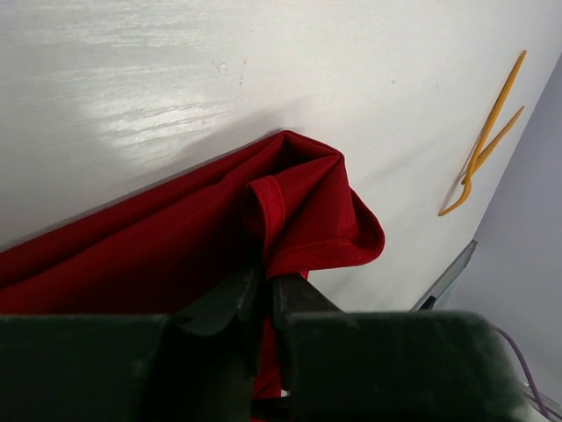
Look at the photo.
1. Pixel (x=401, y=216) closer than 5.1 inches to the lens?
No
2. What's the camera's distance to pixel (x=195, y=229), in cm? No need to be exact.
The depth is 11 centimeters.
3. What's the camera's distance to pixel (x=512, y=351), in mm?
About 740 millimeters.
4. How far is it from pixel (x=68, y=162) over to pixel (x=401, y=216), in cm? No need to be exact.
Around 25 centimeters, point to point.
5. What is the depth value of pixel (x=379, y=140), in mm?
193 millimeters.
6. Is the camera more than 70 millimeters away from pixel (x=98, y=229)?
Yes
